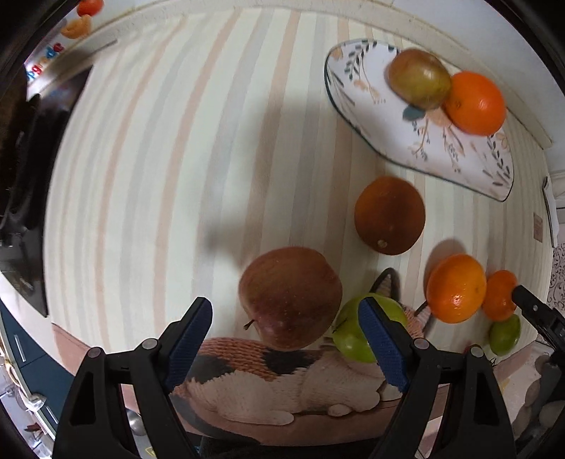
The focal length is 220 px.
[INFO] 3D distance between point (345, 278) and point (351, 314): 4 cm.
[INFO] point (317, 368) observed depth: 17 cm.
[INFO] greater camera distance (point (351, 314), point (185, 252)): Point (185, 252).
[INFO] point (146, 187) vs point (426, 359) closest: Point (426, 359).
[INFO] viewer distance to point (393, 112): 16 cm.
